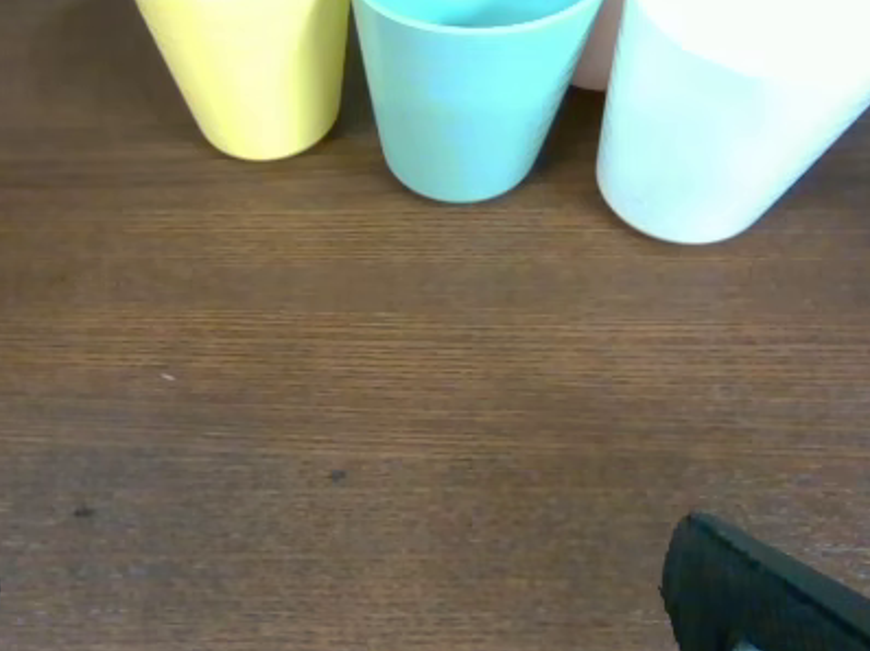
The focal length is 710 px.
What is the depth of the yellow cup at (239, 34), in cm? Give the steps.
True size ≈ 6.4 cm
Edge pixels: (151, 34), (346, 34)
Size in pixels = 346 - 151 = 195 px
Distance = focal length · true size / size in pixels = 710 · 6.4 / 195 = 23.3 cm
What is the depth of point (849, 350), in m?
0.220
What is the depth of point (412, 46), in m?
0.196
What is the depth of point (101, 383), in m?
0.235
